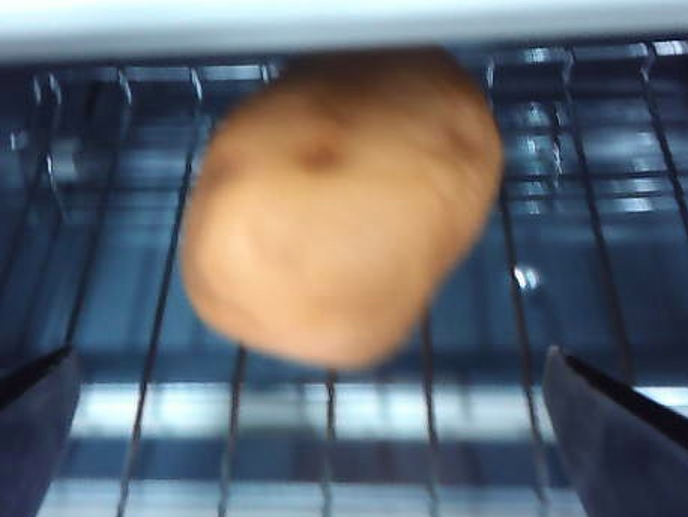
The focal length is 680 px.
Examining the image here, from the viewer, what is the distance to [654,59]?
10.21 inches

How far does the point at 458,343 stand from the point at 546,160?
8.1 centimetres

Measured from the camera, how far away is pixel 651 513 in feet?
0.253

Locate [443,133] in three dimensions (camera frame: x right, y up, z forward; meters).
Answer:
(0.021, 0.026, 0.140)

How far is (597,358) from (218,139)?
145 mm

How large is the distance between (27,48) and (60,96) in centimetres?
18.5

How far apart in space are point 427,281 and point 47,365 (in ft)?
0.237

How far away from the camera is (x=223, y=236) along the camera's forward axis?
0.418ft

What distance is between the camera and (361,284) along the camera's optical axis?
12.8cm

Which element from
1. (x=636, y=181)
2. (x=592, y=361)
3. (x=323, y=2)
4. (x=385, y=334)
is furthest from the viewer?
(x=636, y=181)

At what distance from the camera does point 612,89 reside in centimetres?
25.9

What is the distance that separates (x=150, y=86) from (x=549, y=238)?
166 millimetres

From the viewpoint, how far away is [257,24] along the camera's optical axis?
88 mm

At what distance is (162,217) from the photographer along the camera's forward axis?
25.3 centimetres

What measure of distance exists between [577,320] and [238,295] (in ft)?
0.458

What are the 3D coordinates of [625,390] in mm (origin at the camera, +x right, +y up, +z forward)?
(38, -18, 94)

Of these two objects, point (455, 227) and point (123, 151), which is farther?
point (123, 151)

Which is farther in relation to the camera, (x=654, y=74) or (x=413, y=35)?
(x=654, y=74)

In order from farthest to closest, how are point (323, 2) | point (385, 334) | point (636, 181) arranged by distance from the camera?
1. point (636, 181)
2. point (385, 334)
3. point (323, 2)

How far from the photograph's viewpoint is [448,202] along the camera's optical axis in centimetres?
13.5

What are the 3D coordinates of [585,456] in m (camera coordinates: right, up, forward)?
(0.033, -0.027, 0.095)

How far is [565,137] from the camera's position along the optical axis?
257mm

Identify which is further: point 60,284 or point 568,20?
point 60,284
